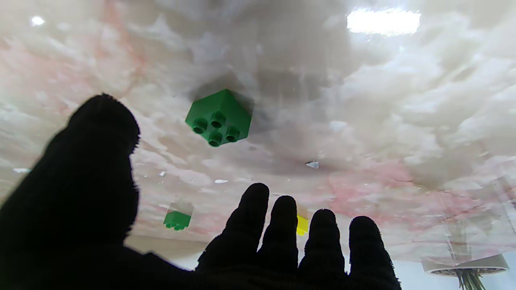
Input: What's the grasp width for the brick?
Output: 4.1 centimeters.
